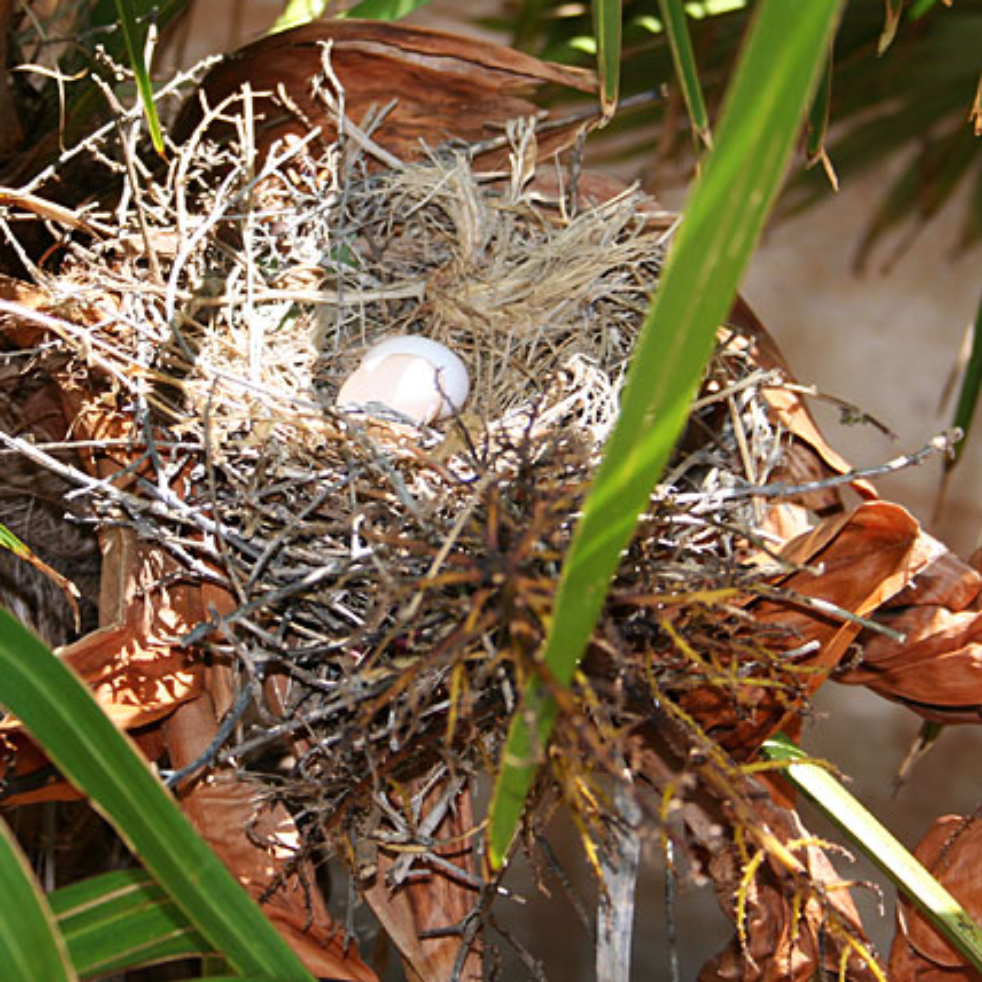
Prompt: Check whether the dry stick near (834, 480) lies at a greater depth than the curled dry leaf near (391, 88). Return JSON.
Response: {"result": false}

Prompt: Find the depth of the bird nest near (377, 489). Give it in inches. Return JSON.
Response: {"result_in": 19}

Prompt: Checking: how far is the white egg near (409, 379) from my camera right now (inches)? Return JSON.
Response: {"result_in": 21}

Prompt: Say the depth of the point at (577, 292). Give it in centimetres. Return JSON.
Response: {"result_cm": 55}

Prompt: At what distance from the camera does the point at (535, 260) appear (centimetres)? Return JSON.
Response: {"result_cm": 56}

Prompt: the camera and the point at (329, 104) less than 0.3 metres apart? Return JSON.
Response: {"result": false}

